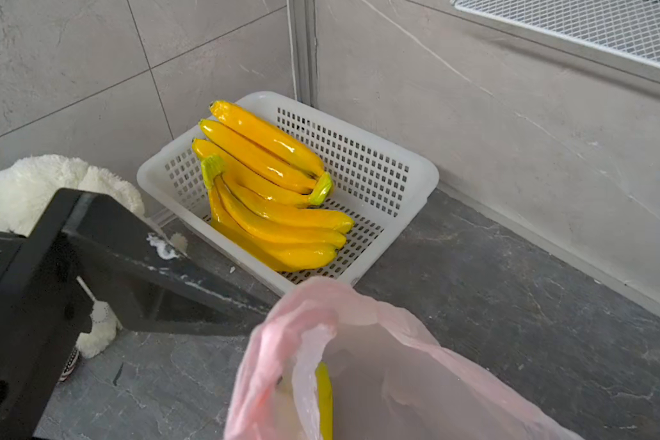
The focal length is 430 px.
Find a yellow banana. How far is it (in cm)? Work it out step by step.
Pixel: (242, 120)
Endpoints: (212, 103), (324, 169)
Apparent span = √((324 − 212)² + (169 − 103)²) = 130 px
Physical span ≈ 17.8 cm
Depth = focal length × physical span / apparent span = 430 × 17.8 / 130 = 58.9 cm
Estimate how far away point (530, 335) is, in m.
0.515
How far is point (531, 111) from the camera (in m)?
0.549
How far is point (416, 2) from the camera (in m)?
0.590
